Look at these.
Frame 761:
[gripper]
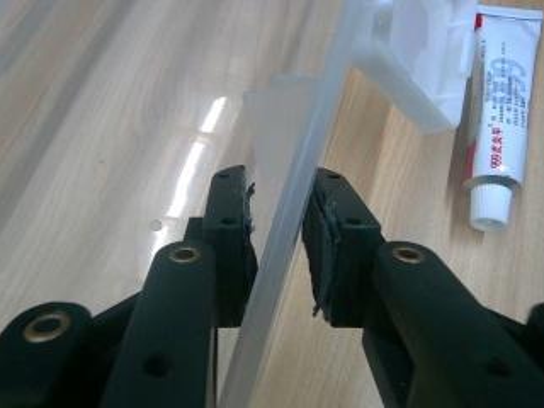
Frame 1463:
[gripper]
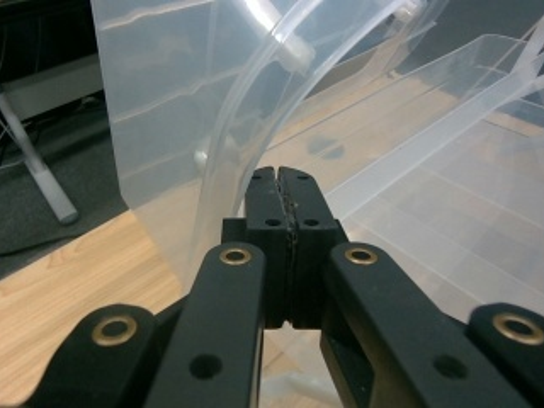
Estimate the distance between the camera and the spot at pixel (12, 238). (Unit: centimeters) 124.7
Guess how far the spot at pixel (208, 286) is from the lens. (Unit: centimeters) 6.7
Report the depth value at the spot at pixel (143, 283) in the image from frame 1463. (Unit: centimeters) 34.7
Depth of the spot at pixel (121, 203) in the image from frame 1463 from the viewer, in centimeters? 138.4
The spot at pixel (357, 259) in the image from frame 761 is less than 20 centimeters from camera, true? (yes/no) Yes
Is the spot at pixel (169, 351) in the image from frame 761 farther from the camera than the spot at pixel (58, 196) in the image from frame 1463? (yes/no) No
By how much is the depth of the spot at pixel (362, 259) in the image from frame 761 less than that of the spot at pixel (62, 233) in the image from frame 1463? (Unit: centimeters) 118.4
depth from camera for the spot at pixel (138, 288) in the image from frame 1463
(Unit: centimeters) 34.2
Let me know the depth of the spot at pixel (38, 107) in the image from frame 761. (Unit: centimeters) 21.5
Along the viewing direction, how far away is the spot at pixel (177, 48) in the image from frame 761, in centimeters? 22.5
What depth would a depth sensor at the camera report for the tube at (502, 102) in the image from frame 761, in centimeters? 17.5
